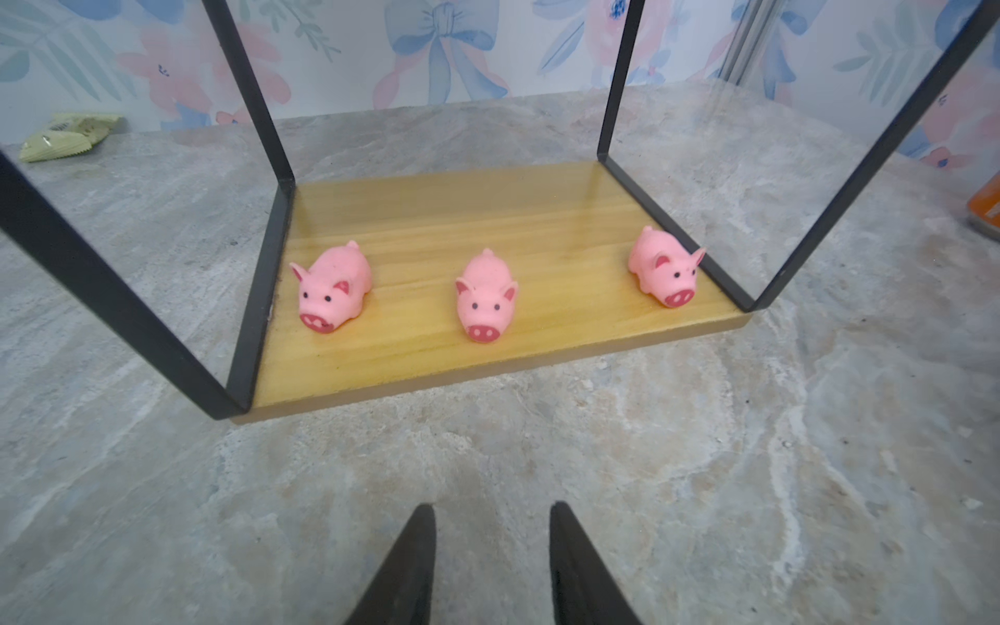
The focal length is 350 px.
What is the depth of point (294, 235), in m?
0.246
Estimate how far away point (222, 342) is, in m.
0.197
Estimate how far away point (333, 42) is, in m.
0.401
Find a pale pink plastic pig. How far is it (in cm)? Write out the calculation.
Pixel: (487, 287)
Endpoints: (462, 324), (509, 271)
Apparent size = sqrt((509 - 462)**2 + (324 - 271)**2) = 71 px
Real size ~ 3.7 cm
Depth = focal length * real size / apparent size = 350 * 3.7 / 71 = 18.2 cm
